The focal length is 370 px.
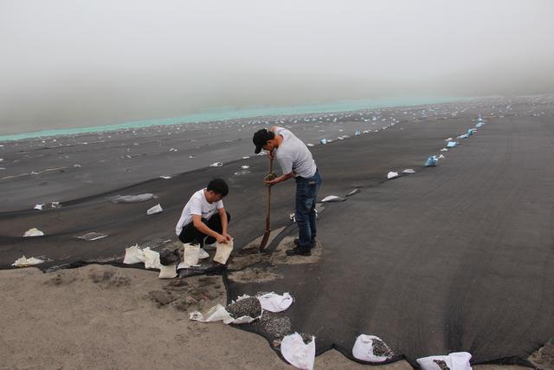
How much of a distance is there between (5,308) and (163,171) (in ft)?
30.8

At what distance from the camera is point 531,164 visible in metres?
9.80

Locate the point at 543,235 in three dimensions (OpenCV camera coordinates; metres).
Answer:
(3.78, 0.71, 5.21)

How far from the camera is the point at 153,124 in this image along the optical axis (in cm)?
5231

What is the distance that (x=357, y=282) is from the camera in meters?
4.27

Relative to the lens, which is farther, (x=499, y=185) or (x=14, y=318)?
(x=499, y=185)

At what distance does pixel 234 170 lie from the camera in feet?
39.4

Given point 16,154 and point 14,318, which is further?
point 16,154

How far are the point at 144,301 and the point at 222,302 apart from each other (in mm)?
913

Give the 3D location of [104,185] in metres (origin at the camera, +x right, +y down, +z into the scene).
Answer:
(-5.29, 0.00, 11.25)

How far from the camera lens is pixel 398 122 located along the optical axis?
28.6 metres

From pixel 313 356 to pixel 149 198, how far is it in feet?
22.6

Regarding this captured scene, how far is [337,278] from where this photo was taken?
14.4 ft

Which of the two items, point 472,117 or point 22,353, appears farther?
point 472,117

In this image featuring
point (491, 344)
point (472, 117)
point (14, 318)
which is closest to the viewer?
point (491, 344)

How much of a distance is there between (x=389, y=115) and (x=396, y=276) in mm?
38508

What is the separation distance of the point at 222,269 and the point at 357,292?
1.79m

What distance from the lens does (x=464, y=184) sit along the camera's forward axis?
27.3 ft

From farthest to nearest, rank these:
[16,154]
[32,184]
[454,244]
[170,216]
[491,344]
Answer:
[16,154], [32,184], [170,216], [454,244], [491,344]

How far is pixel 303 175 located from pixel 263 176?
593 centimetres

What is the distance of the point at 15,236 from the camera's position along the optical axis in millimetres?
6707

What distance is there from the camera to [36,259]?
549 centimetres

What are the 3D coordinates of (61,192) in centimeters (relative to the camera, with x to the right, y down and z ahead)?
(-615, 22, 1047)
